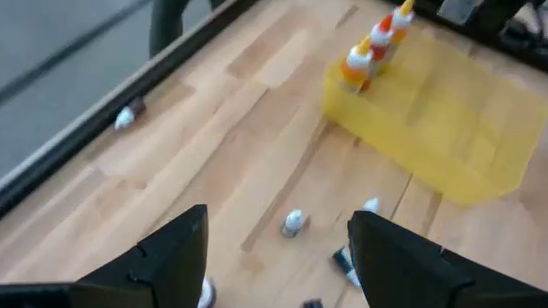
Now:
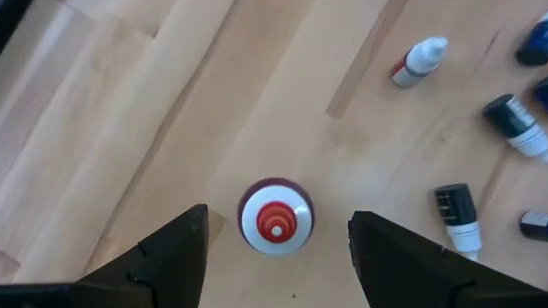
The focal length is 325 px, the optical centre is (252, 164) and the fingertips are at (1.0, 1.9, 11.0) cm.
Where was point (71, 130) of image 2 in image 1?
[71, 241]
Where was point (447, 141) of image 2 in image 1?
[313, 272]
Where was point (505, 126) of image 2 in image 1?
[343, 265]
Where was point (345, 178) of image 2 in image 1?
[250, 290]
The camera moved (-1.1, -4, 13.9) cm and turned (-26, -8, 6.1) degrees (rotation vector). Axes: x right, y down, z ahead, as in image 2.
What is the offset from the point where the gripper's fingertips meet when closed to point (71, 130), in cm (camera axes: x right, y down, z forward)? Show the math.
Match in image 1: (71, 241)
Lens distortion: small
With the camera's turn undone = (71, 241) rotated by (26, 8, -6.1) degrees = (130, 106)
Parallax in x = 130 - 71 = 59 px
Pixels from centre = 130 - 252 = -122 px
Depth = (focal length * move right - pixels from centre * move ahead) / parallax = (325 * (-1.1) - (-122) * 13.9) / 59 = (-357.5 - (-1695.8)) / 59 = 1338.3 / 59 = 22.7 cm
Right of the camera: about -12.8 cm
Down from the camera: about -2.4 cm
Offset = (right, down, depth) - fingertips = (-12.8, -2.4, 22.7) - (1.0, 1.9, 11.0) = (-13.8, -4.3, 11.7) cm
Would closing now pinch that exact spot? no
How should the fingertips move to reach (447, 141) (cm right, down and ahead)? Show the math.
Match in image 1: (313, 272)
Lens distortion: small
With the camera's turn undone = (313, 272) rotated by (26, 8, -6.1) degrees = (362, 112)
Parallax in x = 362 - 447 = -85 px
Pixels from centre = 362 - 252 = 110 px
Depth = (focal length * move right - pixels from centre * move ahead) / parallax = (325 * (-1.1) - 110 * 13.9) / (-85) = (-357.5 - 1529) / (-85) = -1886.5 / (-85) = 22.2 cm
Right of the camera = (x - centre x) * depth / focal length = (447 - 252) * 22.2 / 325 = 13.3 cm
Down from the camera = (y - centre y) * depth / focal length = (141 - 164) * 22.2 / 325 = -1.6 cm
Offset = (right, down, depth) - fingertips = (13.3, -1.6, 22.2) - (1.0, 1.9, 11.0) = (12.3, -3.5, 11.2) cm
Would closing now pinch that exact spot? no
